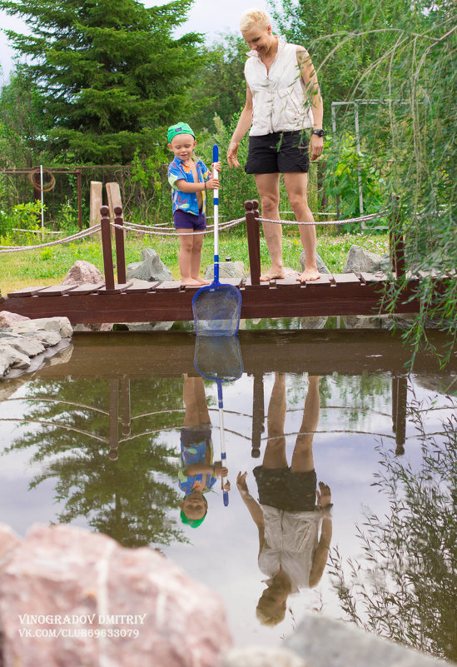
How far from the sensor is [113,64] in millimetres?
18641

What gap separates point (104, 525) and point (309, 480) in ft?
2.99

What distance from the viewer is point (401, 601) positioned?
2193mm

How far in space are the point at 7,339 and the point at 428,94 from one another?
156 inches

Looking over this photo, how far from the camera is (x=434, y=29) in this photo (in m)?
3.10

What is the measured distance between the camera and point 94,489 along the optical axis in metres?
3.10

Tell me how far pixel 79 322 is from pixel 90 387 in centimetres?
212

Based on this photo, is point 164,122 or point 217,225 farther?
point 164,122

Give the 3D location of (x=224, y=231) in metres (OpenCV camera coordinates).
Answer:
(-0.08, -2.03, 14.41)

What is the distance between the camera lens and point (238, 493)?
3.01 meters

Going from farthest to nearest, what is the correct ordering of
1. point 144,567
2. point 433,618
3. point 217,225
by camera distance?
point 217,225, point 433,618, point 144,567

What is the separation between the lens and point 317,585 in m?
2.29

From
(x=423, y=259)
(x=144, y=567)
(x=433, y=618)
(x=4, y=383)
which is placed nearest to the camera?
(x=144, y=567)

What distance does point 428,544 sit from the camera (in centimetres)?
254

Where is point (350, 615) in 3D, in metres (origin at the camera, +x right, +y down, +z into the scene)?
(0.36, 0.83, 2.13)

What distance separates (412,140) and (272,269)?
3597 mm

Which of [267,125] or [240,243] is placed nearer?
[267,125]

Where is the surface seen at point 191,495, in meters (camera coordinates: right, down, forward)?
(-0.15, 0.67, 3.00)

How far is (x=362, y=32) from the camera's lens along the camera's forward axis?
3.17m

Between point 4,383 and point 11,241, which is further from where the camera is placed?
point 11,241

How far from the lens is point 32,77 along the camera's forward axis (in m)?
19.0

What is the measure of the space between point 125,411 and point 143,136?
1446cm

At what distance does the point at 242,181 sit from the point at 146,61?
6040 mm
